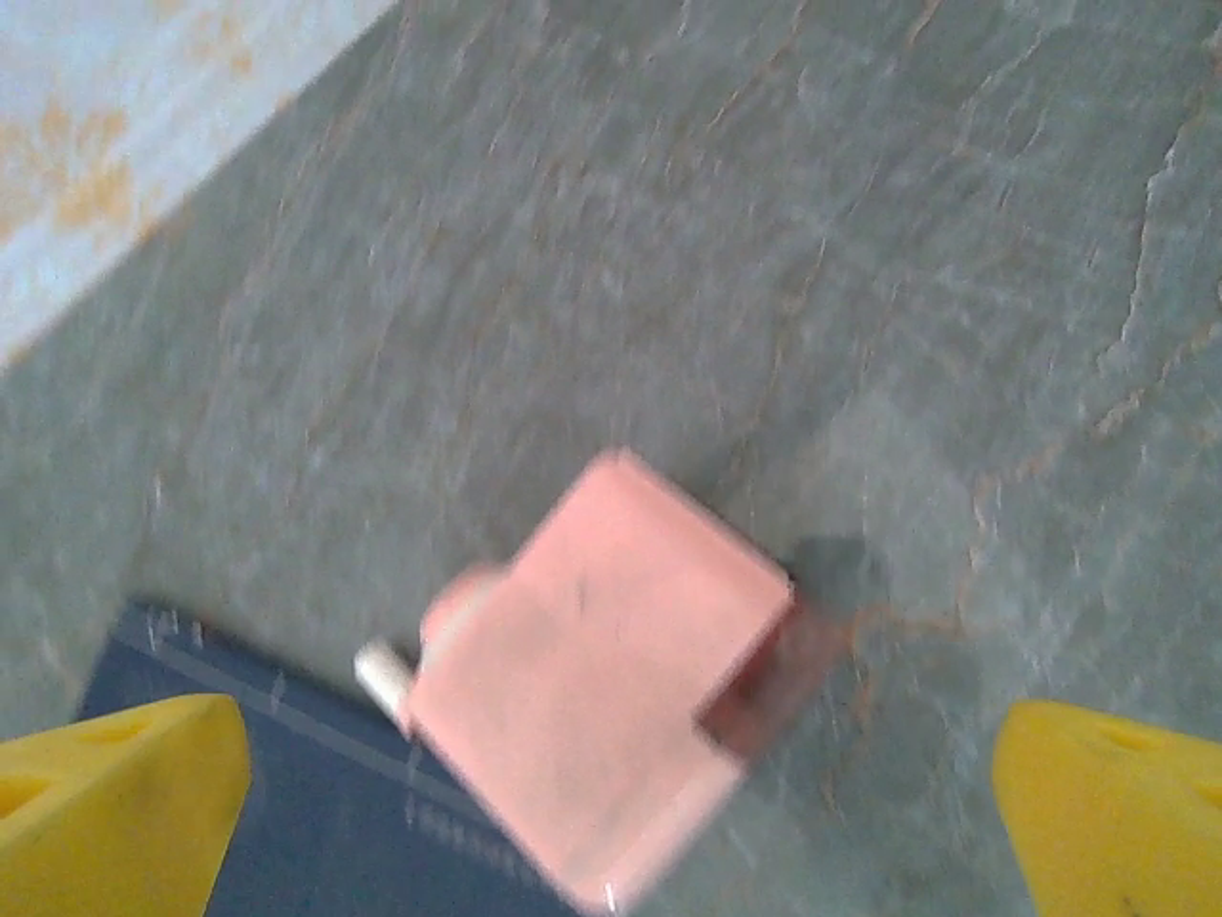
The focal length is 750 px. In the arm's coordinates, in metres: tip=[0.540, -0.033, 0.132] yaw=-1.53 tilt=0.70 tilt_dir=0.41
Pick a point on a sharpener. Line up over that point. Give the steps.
Sharpener: pixel (594, 734)
Going straight down, the gripper lands at: (701, 687)
Gap right in the picture ≈ -0.022 m
Gap up in the picture ≈ -0.010 m
Picture right, in the arm's axes = (cos(yaw), sin(yaw)) = (cos(-1.53), sin(-1.53)) = (0.041, -0.999)
Picture up, in the arm's axes = (-sin(yaw), cos(yaw)) = (0.999, 0.041)
Move = gap right * picture right + gap up * picture up = -0.022 * (0.041, -0.999) + (-0.010) * (0.999, 0.041) = (-0.011, 0.022) m
Goal = tip + move = (0.540, -0.033) + (-0.011, 0.022) = (0.529, -0.011) m
Length of the move = sqrt((-0.011)^2 + 0.022^2) = 0.025 m
Lined up before moving (within 0.02 m)? 0.025 >= 0.02, so no
